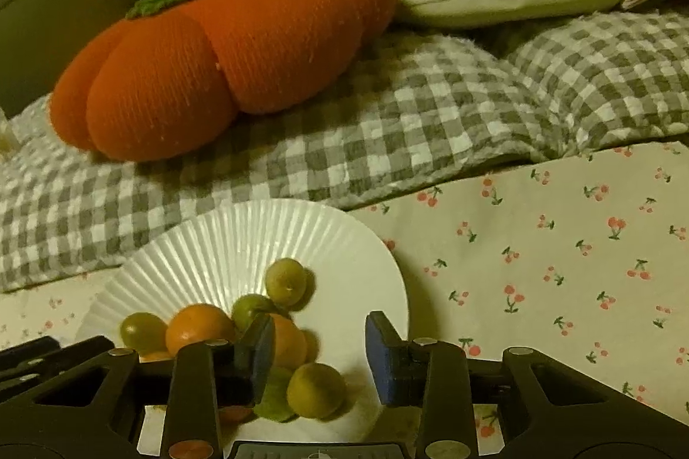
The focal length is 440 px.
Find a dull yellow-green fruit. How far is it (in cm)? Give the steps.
Pixel: (314, 388)
Edge pixels: (287, 385), (345, 397)
Apparent span = √((345 - 287)² + (397 - 385)²) = 59 px
Actual span ≈ 2.6 cm
Depth = focal length × actual span / apparent span = 440 × 2.6 / 59 = 19.4 cm
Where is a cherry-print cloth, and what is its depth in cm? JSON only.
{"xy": [618, 261], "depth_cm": 22.0}
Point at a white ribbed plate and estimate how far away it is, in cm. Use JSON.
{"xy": [213, 258], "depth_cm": 29.5}
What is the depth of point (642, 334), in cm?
18.3
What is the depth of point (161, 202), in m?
0.345
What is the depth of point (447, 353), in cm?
9.2
